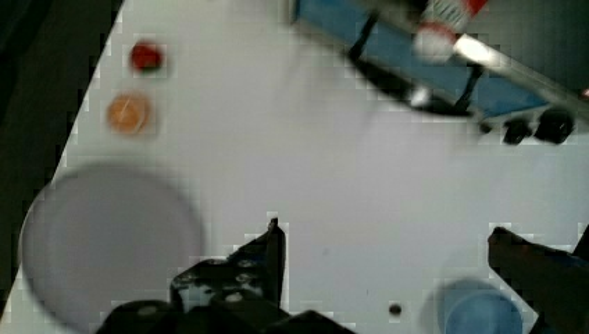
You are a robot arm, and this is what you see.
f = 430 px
Please tell me the depth of the surface at column 218, row 45 as seen from the camera. Give it in cm. Tell me briefly.
Depth: 54.0 cm.
Please tell me the depth of the surface at column 292, row 25 as seen from the camera. Give it in cm. Tell me briefly.
Depth: 53.9 cm.
Please tell me the depth of the surface at column 102, row 267 as seen from the camera. Give it in cm. Tell me briefly.
Depth: 51.9 cm.
Please tell me the depth of the surface at column 115, row 131 as seen from the camera. Give it in cm. Tell me briefly.
Depth: 52.5 cm.
Please tell me the depth of the surface at column 118, row 290 as seen from the camera. Give it in cm. Tell me briefly.
Depth: 51.7 cm.
